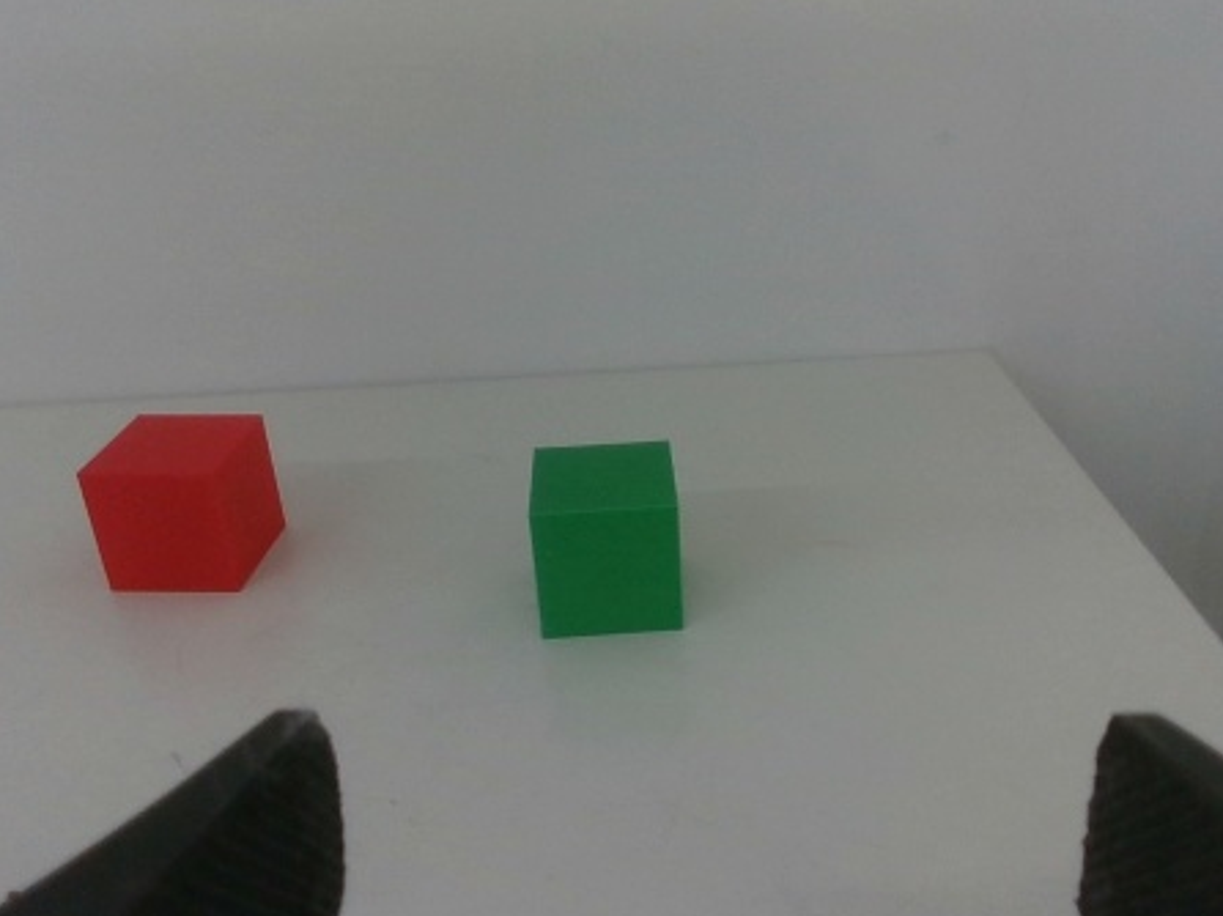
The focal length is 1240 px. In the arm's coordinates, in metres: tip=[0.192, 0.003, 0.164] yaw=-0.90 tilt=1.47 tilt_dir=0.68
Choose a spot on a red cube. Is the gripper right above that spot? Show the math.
Red cube: at (182, 503)
Spot straight below the gripper: below the picture
Offset right in the picture: about -0.186 m
Offset up in the picture: about 0.315 m
Picture right, in the arm's axes = (cos(yaw), sin(yaw)) = (cos(-0.90), sin(-0.90)) = (0.622, -0.783)
Picture up, in the arm's axes = (-sin(yaw), cos(yaw)) = (0.783, 0.622)
Move = offset right * picture right + offset up * picture up = -0.186 * (0.622, -0.783) + 0.315 * (0.783, 0.622) = (0.131, 0.342) m
New position = tip + move = (0.192, 0.003) + (0.131, 0.342) = (0.323, 0.345) m
Distance to move = sqrt(0.131^2 + 0.342^2) = 0.366 m
Lined up (within 0.02 m)? 0.366 >= 0.02, so no
